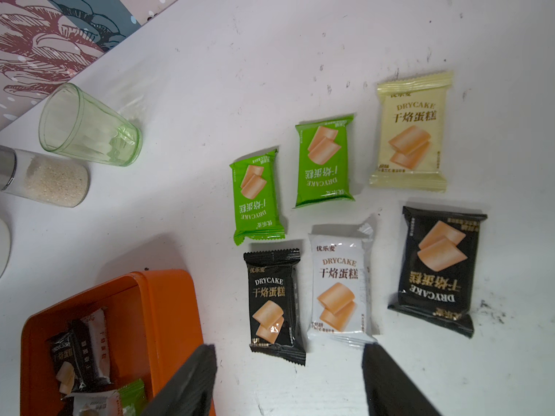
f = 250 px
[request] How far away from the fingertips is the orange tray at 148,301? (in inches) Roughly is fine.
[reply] 7
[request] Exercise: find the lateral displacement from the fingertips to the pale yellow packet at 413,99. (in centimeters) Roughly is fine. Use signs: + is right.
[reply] 10
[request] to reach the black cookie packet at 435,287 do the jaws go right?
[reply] yes
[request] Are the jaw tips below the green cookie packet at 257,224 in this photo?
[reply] yes
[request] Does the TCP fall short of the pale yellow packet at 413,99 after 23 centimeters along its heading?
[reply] no
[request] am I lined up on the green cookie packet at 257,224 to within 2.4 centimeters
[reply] no
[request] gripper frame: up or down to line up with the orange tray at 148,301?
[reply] down
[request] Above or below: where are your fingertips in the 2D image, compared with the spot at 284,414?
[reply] above
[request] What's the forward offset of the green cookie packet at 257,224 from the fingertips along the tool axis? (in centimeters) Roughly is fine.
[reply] 14
